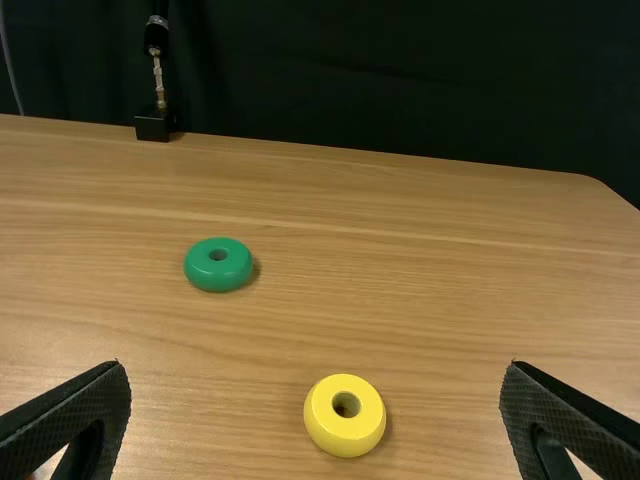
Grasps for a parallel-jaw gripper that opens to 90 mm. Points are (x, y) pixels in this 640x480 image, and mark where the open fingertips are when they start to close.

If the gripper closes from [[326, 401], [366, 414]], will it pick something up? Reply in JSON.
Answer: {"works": false, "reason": "too_narrow"}

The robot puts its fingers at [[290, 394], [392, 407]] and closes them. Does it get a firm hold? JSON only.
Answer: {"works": true}

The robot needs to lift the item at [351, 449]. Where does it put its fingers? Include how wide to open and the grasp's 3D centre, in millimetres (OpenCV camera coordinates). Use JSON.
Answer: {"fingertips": [[287, 403], [399, 441]], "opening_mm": 70, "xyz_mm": [17, 110, 234]}

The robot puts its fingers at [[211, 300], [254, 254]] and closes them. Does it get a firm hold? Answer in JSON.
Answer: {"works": true}

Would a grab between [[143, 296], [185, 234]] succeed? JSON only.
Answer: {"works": false, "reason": "misses"}

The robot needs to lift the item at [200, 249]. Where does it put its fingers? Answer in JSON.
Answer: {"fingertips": [[172, 273], [264, 267]]}

